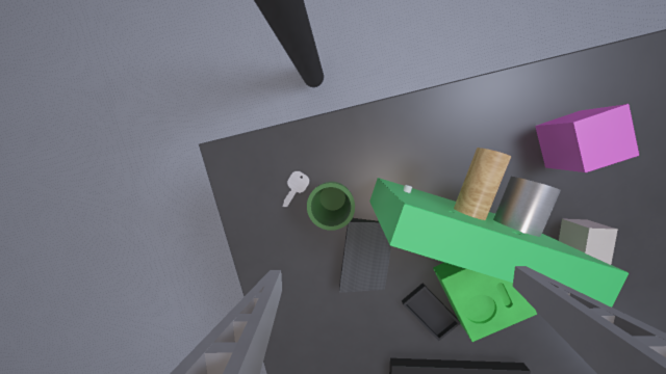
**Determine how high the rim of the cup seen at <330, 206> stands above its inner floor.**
About 2 inches

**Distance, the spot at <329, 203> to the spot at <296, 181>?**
About 2 inches

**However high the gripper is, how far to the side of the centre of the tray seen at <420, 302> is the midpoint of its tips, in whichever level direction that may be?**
About 8 inches

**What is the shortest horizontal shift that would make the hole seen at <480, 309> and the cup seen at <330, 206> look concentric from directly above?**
About 9 inches

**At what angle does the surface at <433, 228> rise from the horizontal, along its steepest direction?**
About 0°

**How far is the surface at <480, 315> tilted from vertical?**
About 89°

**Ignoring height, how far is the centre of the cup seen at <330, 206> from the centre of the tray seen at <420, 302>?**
About 8 inches

